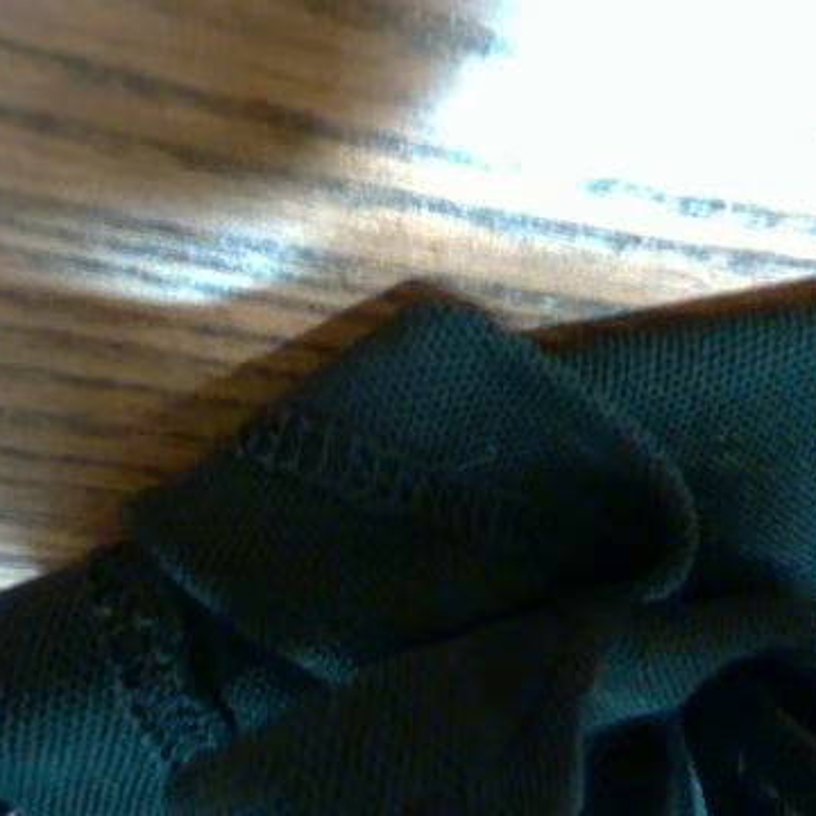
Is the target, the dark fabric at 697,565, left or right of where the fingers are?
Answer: I'd say right.
